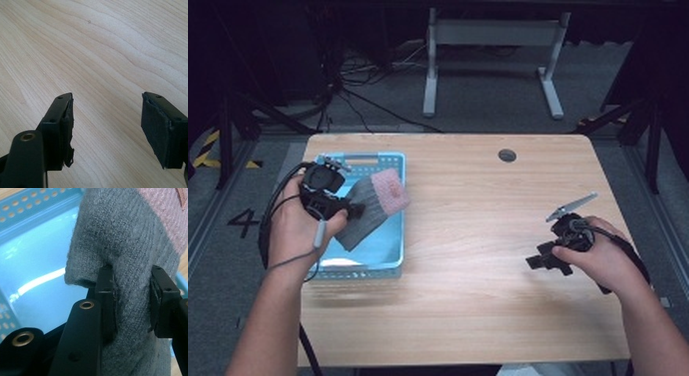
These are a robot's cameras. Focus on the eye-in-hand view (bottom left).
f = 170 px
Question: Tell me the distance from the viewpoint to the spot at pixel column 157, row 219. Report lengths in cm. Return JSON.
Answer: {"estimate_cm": 10.8}

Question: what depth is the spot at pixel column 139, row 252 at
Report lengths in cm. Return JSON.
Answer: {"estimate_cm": 9.3}

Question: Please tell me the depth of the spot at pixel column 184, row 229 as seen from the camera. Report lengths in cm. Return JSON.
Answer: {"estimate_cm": 12.5}

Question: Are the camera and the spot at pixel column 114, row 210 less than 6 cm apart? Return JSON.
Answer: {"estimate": false}

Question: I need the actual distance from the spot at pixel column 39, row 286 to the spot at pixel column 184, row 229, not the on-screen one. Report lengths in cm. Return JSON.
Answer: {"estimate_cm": 21.8}

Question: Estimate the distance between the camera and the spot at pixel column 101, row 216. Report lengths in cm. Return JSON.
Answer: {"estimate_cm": 9.9}

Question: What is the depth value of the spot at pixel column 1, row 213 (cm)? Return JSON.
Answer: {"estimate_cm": 27.0}

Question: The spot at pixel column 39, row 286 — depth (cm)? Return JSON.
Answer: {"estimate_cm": 27.3}

